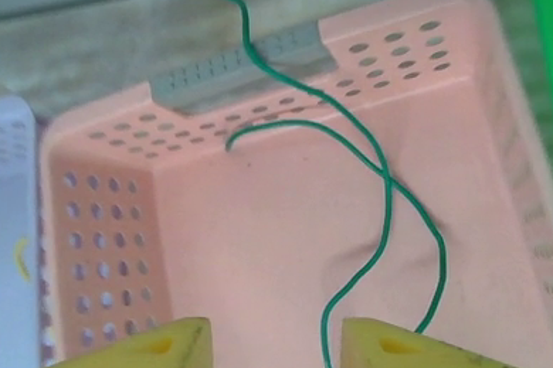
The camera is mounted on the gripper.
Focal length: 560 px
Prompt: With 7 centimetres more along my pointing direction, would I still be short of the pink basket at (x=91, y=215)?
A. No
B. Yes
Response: B

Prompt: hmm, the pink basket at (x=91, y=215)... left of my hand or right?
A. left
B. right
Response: A

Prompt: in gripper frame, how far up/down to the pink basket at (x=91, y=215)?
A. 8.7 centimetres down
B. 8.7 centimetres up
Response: A

